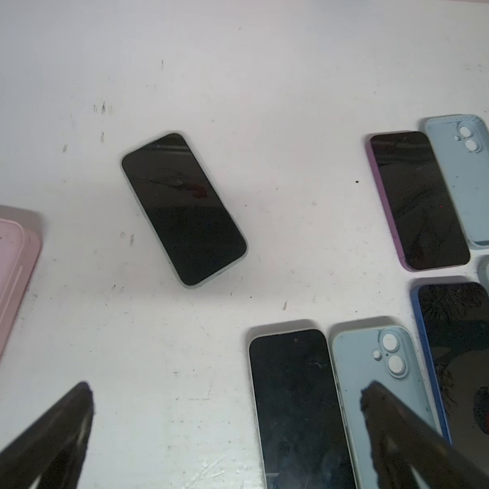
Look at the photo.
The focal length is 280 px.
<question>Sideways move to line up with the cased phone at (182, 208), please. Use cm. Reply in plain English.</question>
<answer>Measured left/right from the fingertips, the cased phone at (182, 208) sits 4.1 centimetres to the left.</answer>
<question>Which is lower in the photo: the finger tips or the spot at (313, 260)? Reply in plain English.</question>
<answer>In the photo, the finger tips appear lower than the spot at (313, 260).</answer>
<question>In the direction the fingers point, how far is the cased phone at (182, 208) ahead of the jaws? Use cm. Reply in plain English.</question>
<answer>Looking down the gripper's axis, the fingertips are behind the cased phone at (182, 208) by 19.1 centimetres.</answer>
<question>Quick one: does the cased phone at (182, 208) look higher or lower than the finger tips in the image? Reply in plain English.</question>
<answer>The cased phone at (182, 208) is higher in the image.</answer>
